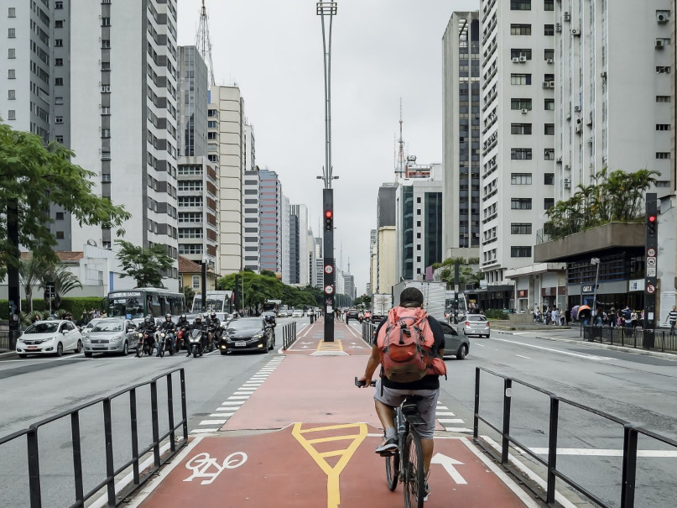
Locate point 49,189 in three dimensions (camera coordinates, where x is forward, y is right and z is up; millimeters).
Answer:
(27961, -11904, 2661)

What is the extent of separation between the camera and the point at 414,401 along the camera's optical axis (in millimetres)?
5850

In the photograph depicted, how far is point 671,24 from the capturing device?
154 ft

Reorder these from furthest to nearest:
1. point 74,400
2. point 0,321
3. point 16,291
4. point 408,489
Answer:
point 0,321 > point 16,291 > point 74,400 > point 408,489

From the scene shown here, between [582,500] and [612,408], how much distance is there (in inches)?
267

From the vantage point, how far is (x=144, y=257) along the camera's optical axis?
216ft

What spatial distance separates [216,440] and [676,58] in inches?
1804

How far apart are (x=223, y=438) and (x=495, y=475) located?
3.78m

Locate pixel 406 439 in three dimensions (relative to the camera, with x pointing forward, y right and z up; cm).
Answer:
(583, 58, -159)

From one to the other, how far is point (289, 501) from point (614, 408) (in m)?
8.17

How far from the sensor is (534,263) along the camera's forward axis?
240ft

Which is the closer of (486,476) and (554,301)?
(486,476)

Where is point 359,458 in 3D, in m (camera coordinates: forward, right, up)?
(7.75, 0.24, -2.33)

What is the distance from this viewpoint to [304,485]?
656 centimetres

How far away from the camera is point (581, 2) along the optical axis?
64171mm

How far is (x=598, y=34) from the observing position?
59732 mm

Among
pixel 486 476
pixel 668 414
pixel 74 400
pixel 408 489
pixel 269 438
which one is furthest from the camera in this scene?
pixel 74 400

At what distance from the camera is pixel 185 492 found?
20.9ft

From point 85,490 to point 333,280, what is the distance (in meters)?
25.4

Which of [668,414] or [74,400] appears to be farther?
[74,400]

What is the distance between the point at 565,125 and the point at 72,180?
53.2 metres

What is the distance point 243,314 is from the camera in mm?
78768

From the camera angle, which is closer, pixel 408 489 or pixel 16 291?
pixel 408 489
